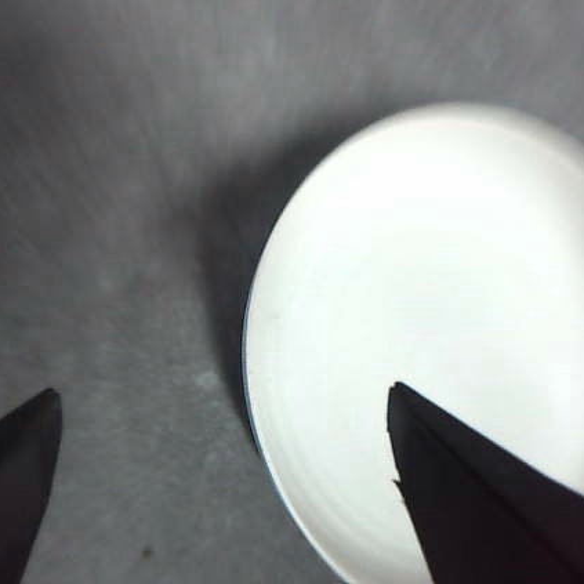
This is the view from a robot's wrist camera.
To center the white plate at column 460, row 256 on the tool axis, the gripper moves 0.107 m right and 0.032 m down.
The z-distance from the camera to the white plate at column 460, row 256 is 0.291 m.
